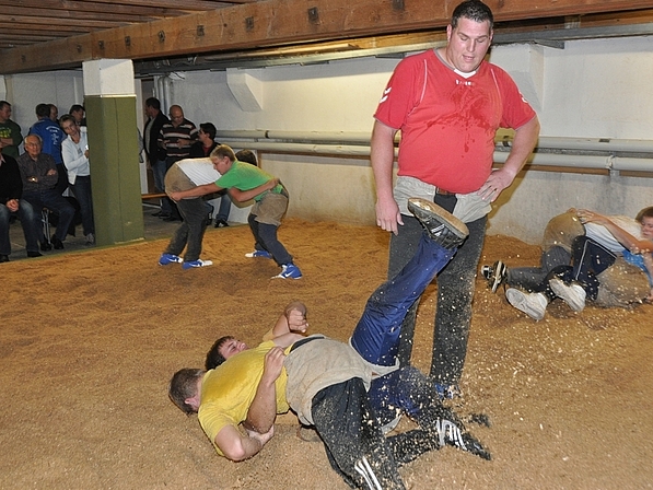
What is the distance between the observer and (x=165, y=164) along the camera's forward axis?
1055 cm

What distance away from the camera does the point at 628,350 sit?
14.3ft

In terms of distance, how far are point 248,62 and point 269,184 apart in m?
3.39

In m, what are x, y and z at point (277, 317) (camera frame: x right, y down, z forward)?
(-0.35, 0.52, 5.16)

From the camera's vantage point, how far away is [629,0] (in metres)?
3.94

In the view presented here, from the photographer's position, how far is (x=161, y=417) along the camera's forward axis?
3585 mm

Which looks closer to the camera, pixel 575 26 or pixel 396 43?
pixel 575 26

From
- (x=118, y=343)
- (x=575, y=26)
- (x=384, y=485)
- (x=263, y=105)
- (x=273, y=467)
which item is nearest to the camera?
(x=384, y=485)

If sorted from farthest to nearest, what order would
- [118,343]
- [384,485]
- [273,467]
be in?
[118,343]
[273,467]
[384,485]

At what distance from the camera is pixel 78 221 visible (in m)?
9.72

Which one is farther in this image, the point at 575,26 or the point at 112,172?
the point at 112,172

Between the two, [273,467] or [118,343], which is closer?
[273,467]

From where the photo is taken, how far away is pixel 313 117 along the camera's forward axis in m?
9.52

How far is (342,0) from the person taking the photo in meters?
5.43

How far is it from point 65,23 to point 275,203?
296 centimetres

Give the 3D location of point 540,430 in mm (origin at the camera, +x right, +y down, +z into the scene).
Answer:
(972, 840, 3282)

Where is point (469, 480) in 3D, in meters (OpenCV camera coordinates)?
(0.57, 0.93, 2.87)

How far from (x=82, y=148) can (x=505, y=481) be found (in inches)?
305

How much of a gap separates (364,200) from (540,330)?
15.0ft

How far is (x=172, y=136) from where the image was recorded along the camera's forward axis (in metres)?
10.3

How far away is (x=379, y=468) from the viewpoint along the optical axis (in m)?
2.63

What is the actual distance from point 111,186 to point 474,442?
244 inches

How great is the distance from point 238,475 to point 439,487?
33.1 inches
